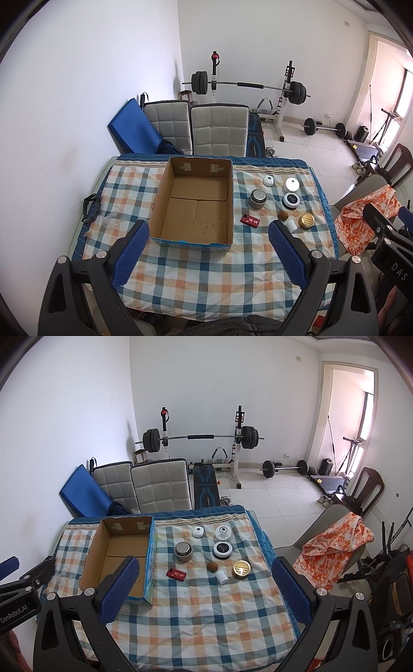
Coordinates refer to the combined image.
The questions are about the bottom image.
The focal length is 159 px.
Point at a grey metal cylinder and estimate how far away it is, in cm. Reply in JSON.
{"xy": [182, 552], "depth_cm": 56.7}
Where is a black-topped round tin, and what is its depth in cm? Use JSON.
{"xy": [222, 550], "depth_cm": 59.9}
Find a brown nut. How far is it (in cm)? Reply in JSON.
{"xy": [213, 566], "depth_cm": 55.4}
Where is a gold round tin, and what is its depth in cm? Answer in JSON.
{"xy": [241, 568], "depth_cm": 53.8}
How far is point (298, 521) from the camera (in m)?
1.725
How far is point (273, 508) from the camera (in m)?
1.899
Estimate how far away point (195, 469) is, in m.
2.152
